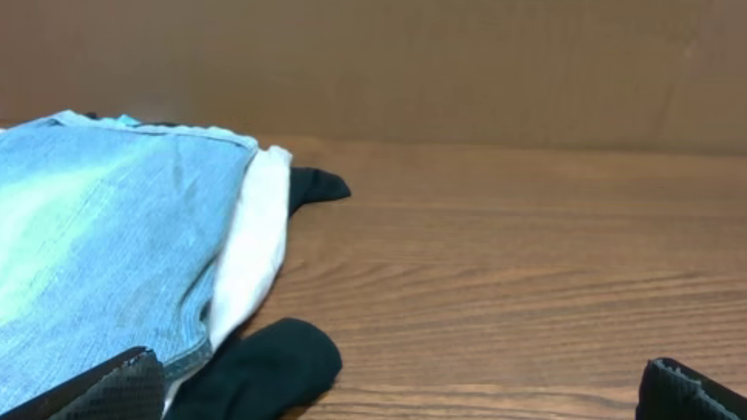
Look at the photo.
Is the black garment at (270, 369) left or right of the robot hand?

Left

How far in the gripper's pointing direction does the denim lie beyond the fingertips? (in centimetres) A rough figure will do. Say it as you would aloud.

Twenty-two centimetres

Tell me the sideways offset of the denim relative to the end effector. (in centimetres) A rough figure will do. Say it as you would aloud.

Left: twenty-two centimetres

